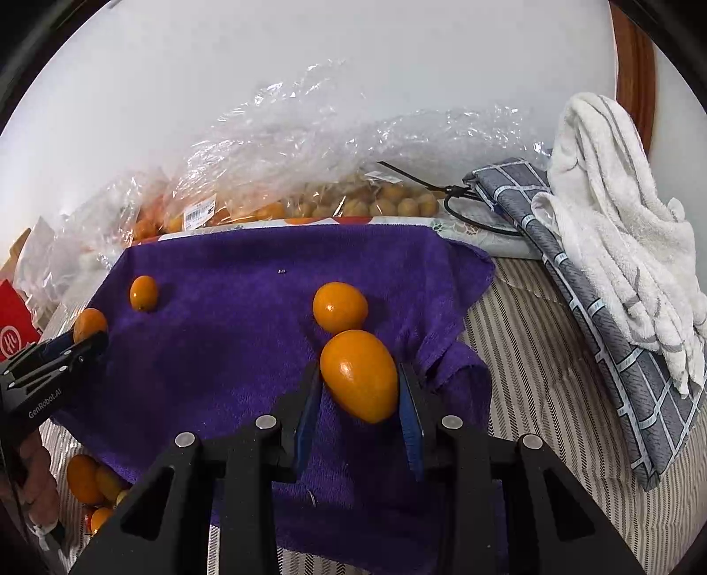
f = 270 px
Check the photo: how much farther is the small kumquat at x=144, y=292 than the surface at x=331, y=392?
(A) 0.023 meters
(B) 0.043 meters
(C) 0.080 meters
C
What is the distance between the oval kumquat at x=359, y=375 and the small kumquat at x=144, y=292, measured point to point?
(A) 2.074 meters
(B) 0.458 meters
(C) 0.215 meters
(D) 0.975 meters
C
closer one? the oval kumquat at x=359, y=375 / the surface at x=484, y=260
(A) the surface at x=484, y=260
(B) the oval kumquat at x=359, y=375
B
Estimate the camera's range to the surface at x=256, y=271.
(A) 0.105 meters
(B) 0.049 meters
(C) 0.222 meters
C
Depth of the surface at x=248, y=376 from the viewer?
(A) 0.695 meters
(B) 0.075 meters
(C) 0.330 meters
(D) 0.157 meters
D
